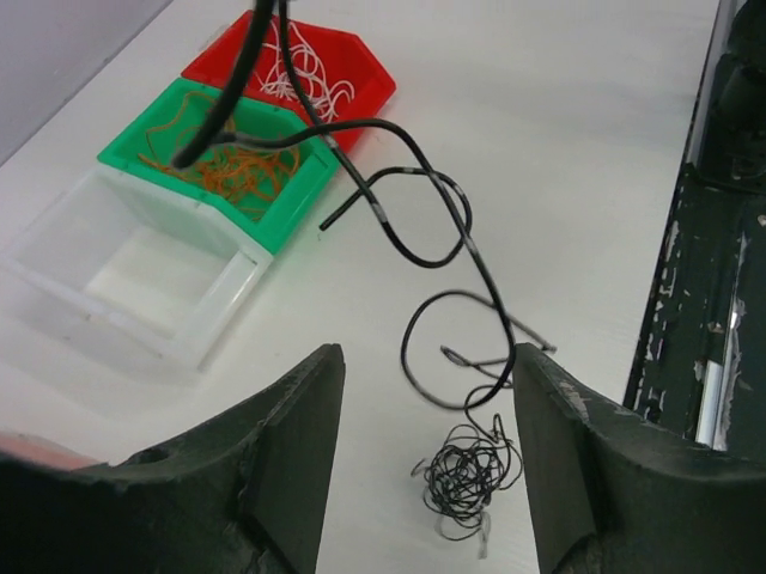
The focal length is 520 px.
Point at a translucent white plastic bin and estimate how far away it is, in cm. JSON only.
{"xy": [131, 250], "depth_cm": 50.8}
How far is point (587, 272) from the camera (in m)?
0.469
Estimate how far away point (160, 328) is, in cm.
46.4
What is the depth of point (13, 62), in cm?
58.3
